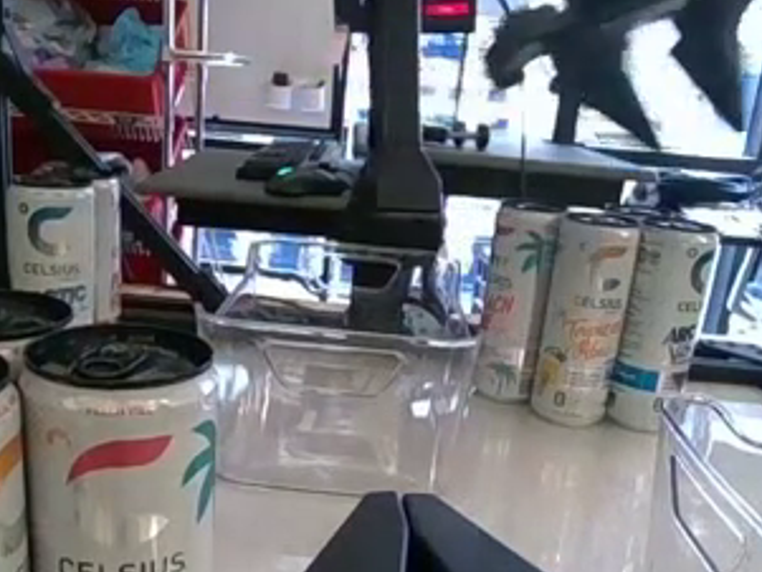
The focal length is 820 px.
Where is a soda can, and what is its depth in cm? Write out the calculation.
Location: (596, 267)
Opposite edges: (548, 312), (620, 325)
Apparent size = √((620 − 548)² + (325 − 312)²) = 73 px
True size ≈ 5.5 cm
Depth = focal length × true size / apparent size = 820 × 5.5 / 73 = 61.8 cm
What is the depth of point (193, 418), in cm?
23.9
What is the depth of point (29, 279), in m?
0.582
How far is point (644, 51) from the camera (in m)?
0.444
